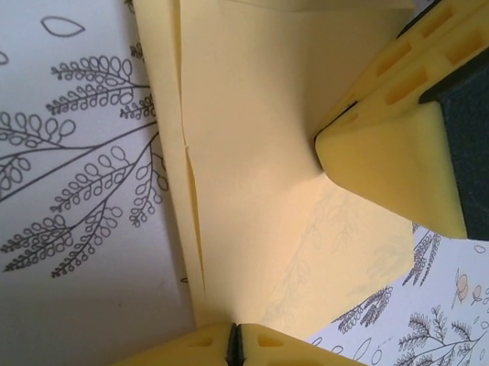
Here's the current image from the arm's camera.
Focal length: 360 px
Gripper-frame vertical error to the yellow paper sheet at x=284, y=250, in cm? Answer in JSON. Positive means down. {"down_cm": -1.7}
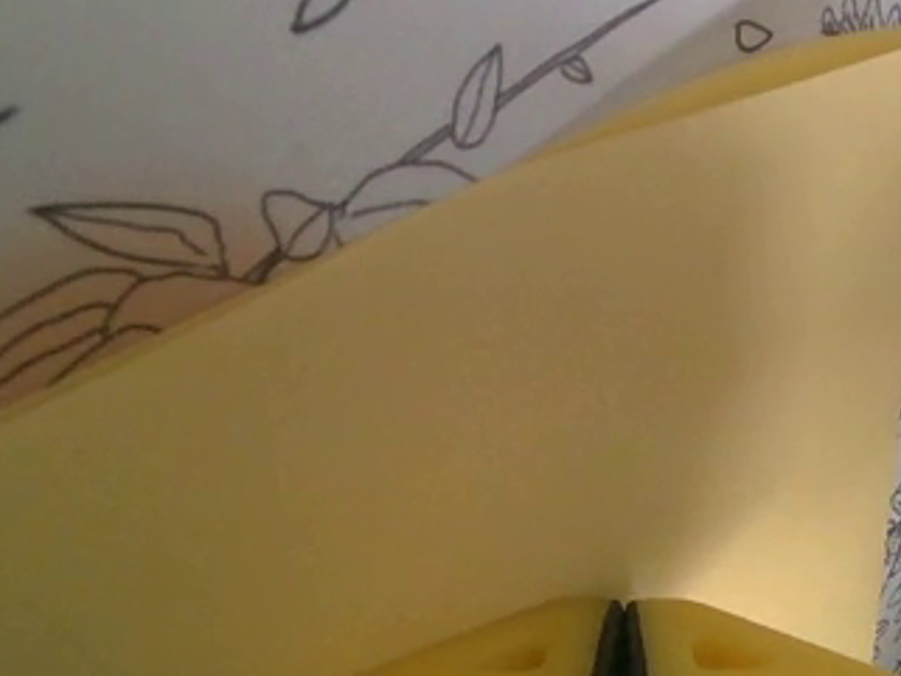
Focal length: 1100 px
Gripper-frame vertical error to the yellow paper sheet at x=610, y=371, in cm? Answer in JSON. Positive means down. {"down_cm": -2.8}
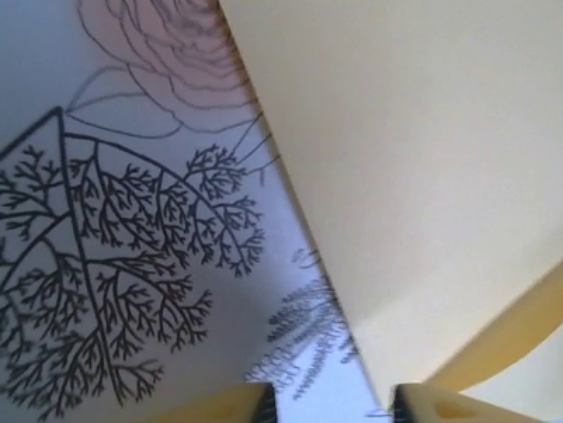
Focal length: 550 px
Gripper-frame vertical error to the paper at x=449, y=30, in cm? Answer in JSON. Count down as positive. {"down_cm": -5.6}
